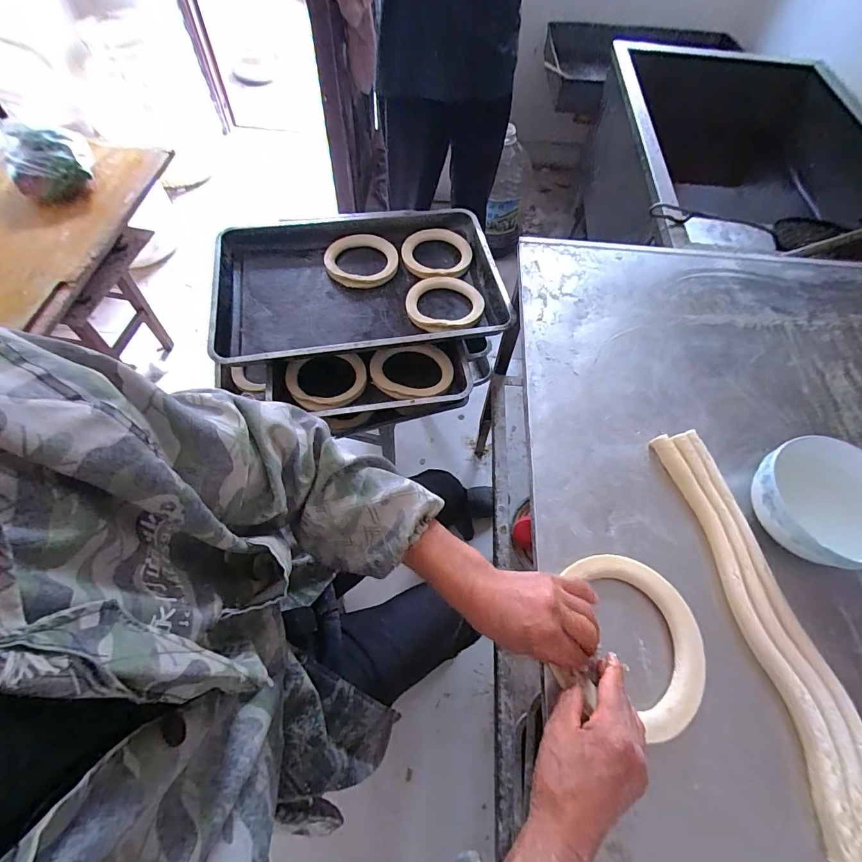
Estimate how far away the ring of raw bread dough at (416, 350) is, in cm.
88.0
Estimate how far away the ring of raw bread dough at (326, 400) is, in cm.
86.4
